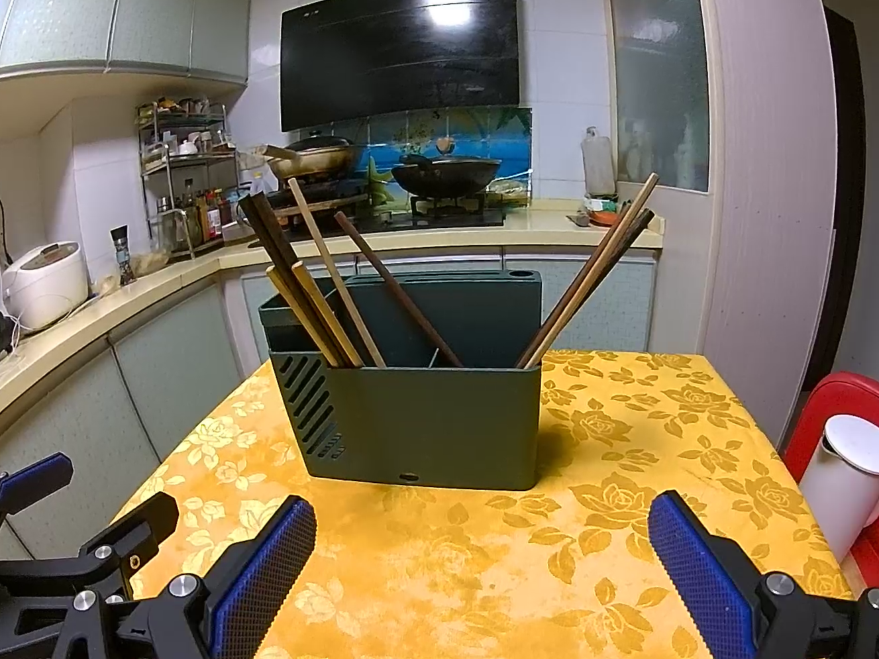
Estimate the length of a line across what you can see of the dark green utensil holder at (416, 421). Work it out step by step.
Physical size ≈ 17.4 cm
Opposite edges: (400, 274), (400, 483)
Apparent size = 483 - 274 = 209 px
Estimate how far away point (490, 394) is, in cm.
29.1
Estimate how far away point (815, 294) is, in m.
0.660
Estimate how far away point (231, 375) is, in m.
1.098
